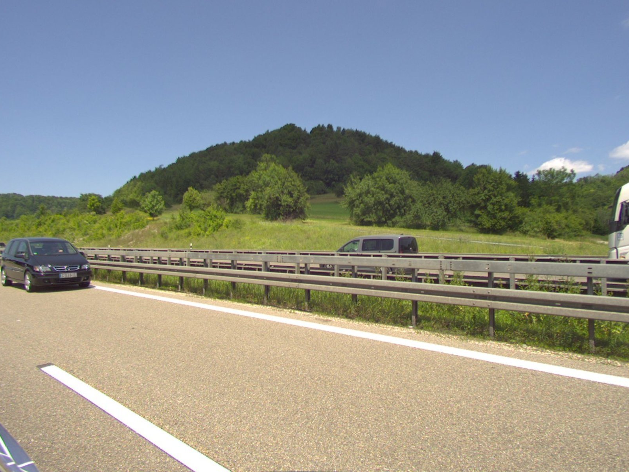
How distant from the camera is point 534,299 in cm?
567

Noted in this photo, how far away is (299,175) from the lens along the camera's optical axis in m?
71.4

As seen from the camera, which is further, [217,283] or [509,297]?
[217,283]

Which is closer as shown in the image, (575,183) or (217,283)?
(217,283)

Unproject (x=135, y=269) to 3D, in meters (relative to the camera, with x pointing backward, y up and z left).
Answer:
(-13.44, -1.14, 6.22)

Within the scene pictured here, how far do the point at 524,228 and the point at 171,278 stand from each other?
56982 mm

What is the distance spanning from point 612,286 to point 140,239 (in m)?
66.8

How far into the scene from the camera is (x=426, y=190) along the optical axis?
6369 centimetres

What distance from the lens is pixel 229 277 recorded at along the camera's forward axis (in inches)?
398

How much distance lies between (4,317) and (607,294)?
1035cm

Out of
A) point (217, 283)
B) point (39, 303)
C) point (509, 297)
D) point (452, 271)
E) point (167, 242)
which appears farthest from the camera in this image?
point (167, 242)

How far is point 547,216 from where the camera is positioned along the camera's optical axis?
57518mm

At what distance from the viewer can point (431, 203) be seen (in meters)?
62.2

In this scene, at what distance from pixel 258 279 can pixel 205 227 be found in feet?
157

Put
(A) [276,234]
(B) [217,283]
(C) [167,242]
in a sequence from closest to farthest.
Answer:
(B) [217,283] < (A) [276,234] < (C) [167,242]

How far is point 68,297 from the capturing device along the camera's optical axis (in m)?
10.3

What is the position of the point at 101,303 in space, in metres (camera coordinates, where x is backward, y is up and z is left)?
(-9.35, -1.58, 5.15)

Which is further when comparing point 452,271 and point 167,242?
point 167,242

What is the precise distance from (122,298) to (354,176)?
6163 centimetres

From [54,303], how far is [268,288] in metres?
5.22

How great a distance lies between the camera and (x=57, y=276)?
12.2 m

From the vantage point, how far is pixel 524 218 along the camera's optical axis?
5906 cm

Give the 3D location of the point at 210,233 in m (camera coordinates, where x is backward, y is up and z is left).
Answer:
(-53.39, 0.32, 14.25)
